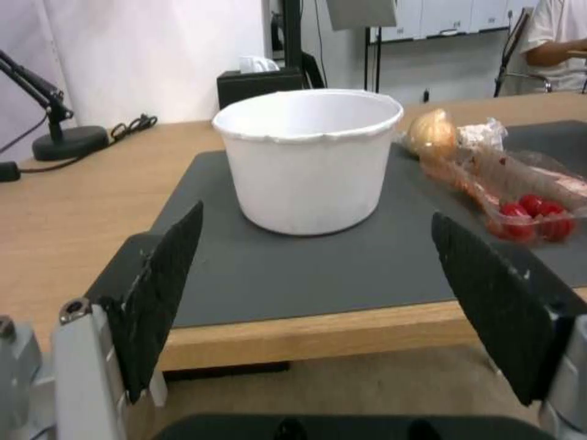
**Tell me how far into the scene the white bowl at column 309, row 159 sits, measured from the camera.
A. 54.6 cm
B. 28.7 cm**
B

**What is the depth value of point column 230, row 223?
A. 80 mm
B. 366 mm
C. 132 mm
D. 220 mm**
B

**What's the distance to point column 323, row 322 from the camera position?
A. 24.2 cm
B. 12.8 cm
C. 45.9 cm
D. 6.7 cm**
A

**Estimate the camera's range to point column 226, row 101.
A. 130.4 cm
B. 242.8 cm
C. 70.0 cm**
C

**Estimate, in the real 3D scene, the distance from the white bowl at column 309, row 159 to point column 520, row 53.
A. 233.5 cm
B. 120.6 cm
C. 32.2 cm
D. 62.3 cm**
A

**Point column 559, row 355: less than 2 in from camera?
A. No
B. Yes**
A

